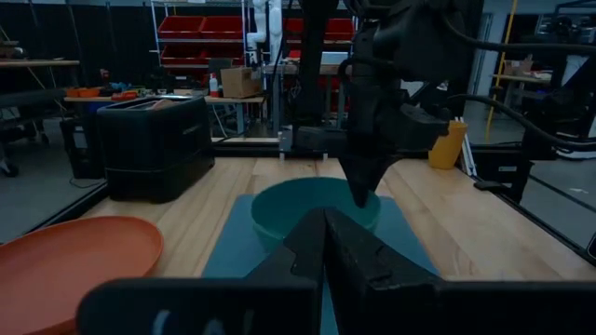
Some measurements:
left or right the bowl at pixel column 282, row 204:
left
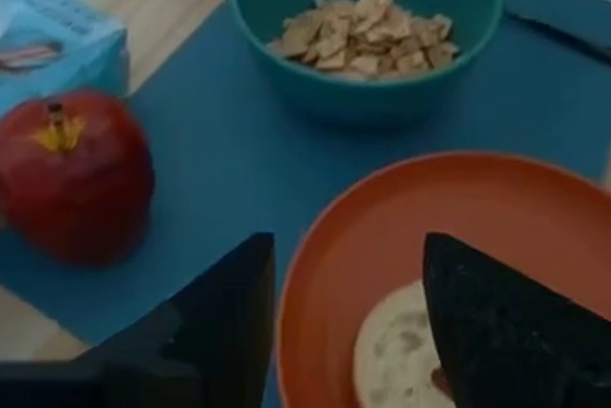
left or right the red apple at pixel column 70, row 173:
left
